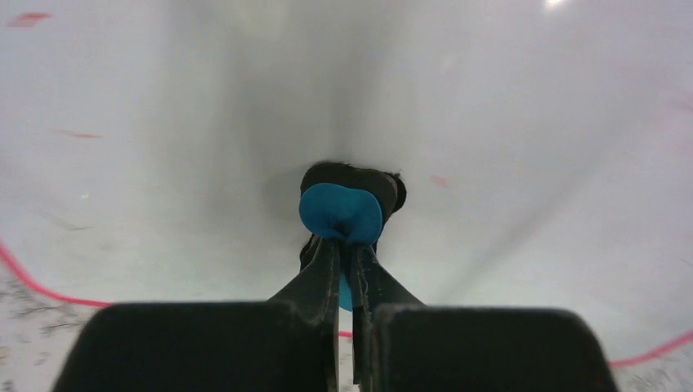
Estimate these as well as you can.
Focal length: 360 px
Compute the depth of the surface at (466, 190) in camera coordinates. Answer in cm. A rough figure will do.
15 cm or so.
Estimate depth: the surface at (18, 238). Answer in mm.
Somewhere near 162 mm.
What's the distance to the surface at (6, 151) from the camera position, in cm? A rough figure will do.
Depth: 13 cm.
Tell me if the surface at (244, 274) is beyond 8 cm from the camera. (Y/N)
Y
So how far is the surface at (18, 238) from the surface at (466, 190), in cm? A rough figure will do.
Straight line: 20 cm.
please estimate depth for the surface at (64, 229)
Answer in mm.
Estimated at 157 mm.
